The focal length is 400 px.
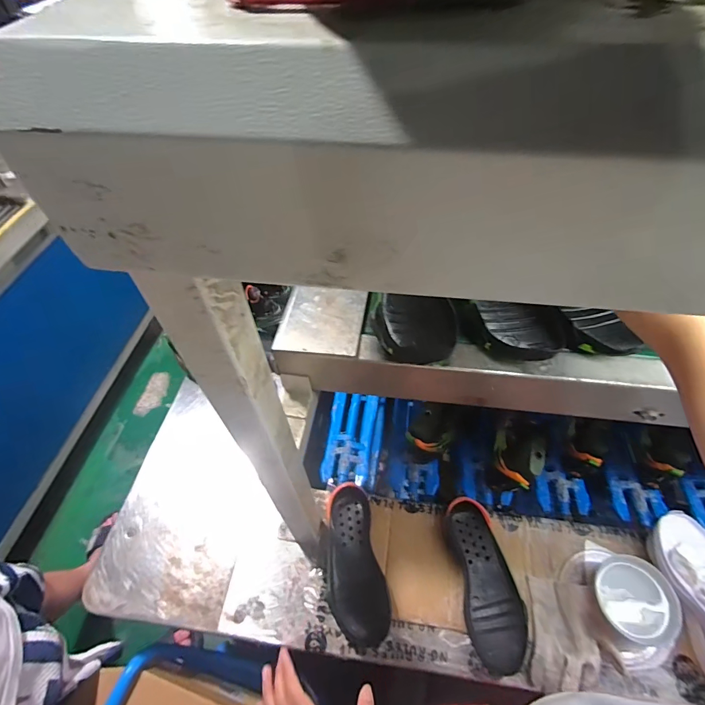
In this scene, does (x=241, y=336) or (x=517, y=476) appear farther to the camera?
(x=517, y=476)

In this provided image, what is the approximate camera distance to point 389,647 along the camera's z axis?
1.946 feet

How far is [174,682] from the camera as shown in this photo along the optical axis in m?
0.706

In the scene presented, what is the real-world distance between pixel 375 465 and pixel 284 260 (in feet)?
2.947

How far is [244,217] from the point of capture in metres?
0.147

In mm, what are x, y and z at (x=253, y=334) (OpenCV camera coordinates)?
(-72, -14, 291)

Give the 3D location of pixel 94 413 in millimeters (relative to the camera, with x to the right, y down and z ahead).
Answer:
(-1017, 239, 1593)

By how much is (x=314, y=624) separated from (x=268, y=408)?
465 mm

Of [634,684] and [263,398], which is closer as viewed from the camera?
[263,398]

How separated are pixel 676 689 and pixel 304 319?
72.6cm

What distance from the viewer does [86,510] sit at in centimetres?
159.1

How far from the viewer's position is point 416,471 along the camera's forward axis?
776 millimetres

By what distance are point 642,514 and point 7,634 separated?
1033 mm

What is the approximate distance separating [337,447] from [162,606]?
1.298 feet

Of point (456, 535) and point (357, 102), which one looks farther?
point (456, 535)

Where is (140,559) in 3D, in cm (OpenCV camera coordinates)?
(-36.2, 35.3, 68.7)

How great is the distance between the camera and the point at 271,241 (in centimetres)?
15.3

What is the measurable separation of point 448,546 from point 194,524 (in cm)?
45.1

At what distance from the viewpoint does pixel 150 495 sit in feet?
2.472

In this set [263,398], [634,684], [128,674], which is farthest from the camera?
[128,674]

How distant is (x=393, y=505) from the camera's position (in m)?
0.709

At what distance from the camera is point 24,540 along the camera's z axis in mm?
1388

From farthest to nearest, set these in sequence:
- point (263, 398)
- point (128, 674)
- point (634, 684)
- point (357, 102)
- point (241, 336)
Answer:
point (128, 674)
point (634, 684)
point (263, 398)
point (241, 336)
point (357, 102)
